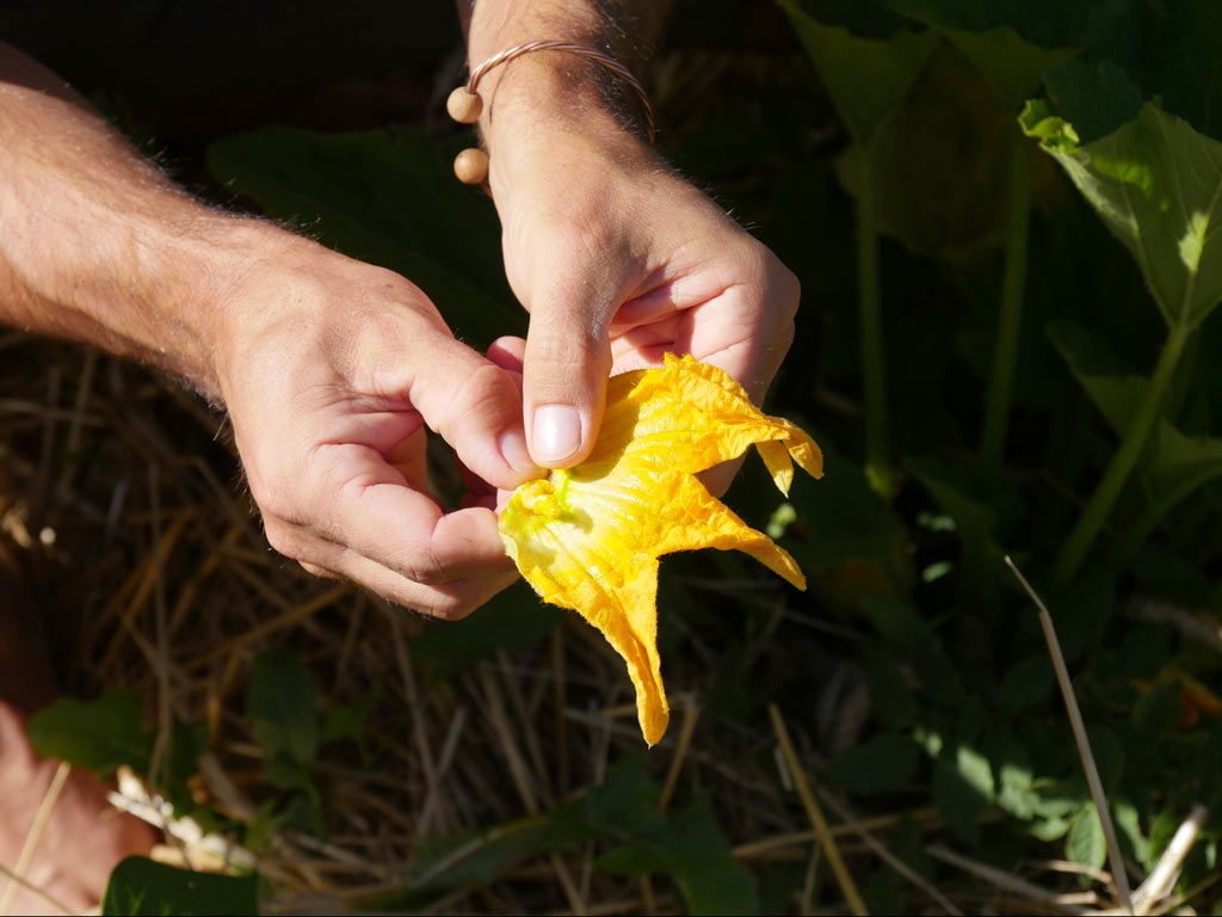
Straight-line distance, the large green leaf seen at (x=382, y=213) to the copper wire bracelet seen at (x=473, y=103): 0.107 m.
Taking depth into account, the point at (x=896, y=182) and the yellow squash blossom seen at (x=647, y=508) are 0.344 m apart.
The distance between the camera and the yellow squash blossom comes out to 0.554 m.
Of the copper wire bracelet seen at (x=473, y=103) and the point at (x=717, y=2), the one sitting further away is the point at (x=717, y=2).
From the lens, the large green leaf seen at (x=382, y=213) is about 0.760 m away.
